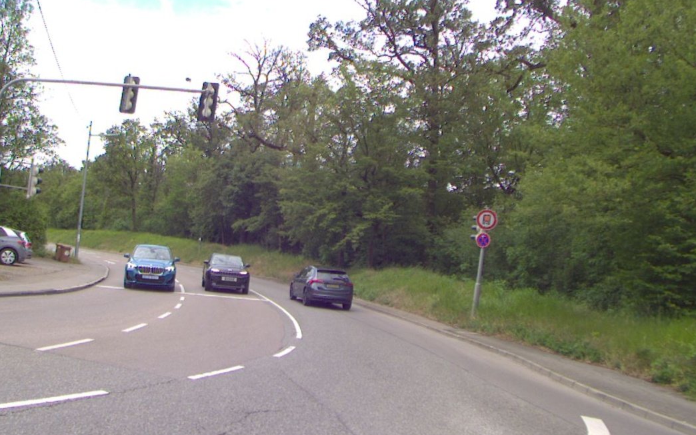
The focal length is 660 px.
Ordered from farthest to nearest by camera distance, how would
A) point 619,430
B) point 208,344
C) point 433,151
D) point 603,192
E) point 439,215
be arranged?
point 439,215
point 433,151
point 603,192
point 208,344
point 619,430

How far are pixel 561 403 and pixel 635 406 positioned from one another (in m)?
1.00

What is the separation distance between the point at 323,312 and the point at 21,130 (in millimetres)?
24306

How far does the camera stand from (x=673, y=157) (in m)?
16.2

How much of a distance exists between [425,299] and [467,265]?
11.3 meters

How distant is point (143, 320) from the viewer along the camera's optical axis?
522 inches

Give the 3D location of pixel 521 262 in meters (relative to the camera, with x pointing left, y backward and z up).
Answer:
(-7.67, -30.96, -2.01)

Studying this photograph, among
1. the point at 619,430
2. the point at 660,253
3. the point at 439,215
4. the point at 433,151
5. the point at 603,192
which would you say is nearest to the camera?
the point at 619,430

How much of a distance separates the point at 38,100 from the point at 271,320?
25.9 m

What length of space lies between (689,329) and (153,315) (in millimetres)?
10882

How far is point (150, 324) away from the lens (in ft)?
41.4

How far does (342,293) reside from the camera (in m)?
23.1

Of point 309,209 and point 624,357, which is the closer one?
point 624,357

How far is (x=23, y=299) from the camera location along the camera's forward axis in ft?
47.7

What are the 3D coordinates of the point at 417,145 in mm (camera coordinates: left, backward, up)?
(-3984, -40817, 4086)

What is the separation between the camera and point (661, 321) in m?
14.3

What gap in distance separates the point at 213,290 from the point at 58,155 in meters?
14.8

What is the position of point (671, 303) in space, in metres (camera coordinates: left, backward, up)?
(-7.11, -15.71, -1.89)

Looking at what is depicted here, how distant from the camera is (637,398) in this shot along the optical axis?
10.5 metres

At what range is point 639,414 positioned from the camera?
964 cm

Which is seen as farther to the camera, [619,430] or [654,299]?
[654,299]

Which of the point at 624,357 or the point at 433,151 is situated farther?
the point at 433,151

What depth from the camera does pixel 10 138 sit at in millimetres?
34572
